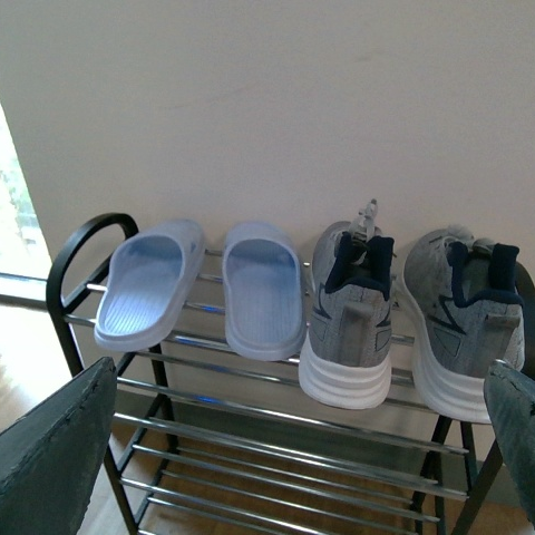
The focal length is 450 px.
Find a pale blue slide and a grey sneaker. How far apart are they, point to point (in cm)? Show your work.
Pale blue slide: pixel (156, 264), depth ~ 54.1 cm
Grey sneaker: pixel (460, 300), depth ~ 34.7 cm
Offset across the image ~ 28.7 cm
Depth offset = 54.1 - 34.7 = 19.4 cm
Straight-line distance = sqrt(offset across the image**2 + depth offset**2) = sqrt(28.7**2 + 19.4**2) = 34.6 cm
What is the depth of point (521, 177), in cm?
50.0
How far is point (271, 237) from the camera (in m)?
0.558
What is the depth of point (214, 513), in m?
0.845
